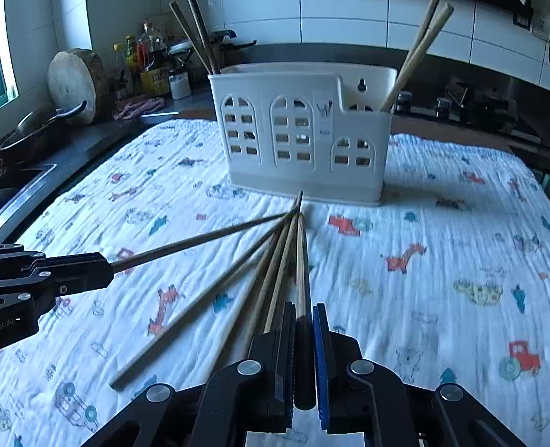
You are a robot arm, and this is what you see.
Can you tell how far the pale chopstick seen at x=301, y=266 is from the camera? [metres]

0.239

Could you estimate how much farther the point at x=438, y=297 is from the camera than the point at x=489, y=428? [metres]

0.163

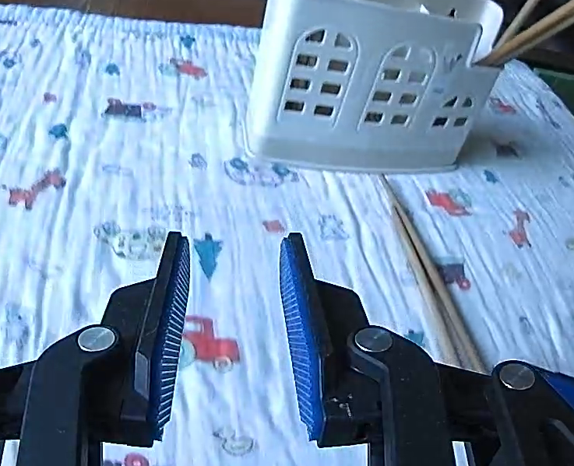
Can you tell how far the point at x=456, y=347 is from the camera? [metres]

0.287

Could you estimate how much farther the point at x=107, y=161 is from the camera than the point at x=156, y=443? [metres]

0.115

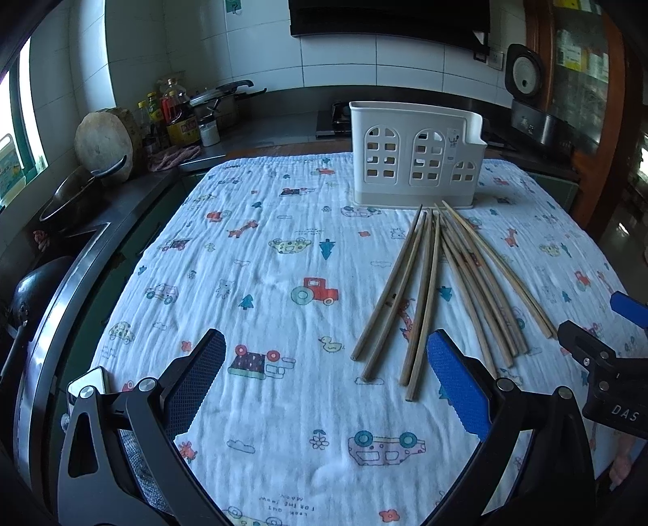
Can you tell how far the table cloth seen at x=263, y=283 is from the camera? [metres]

0.255

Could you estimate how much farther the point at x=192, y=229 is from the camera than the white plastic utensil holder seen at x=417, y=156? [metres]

0.058

